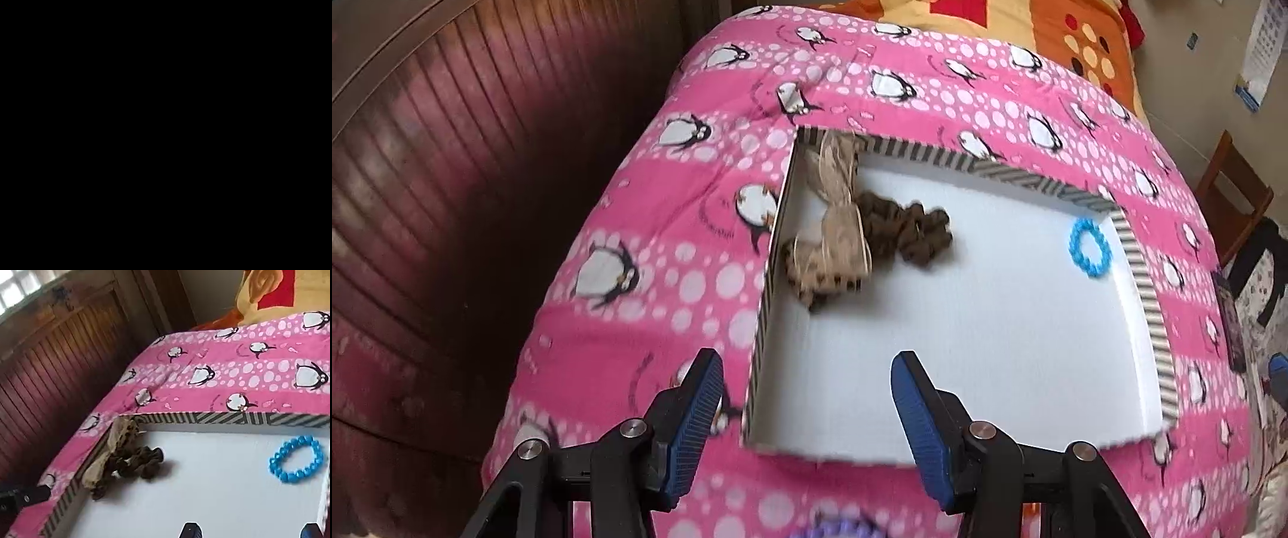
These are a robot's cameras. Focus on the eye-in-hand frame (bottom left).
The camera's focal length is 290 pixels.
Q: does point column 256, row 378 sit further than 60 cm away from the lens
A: no
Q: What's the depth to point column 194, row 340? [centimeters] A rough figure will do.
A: That's 64 cm.
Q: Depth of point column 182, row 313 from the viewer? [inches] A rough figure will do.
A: Estimated at 37 in.
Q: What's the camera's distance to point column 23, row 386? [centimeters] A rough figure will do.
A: The depth is 61 cm.
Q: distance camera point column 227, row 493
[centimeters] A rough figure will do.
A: It's about 30 cm away.
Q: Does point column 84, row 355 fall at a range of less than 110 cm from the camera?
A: yes
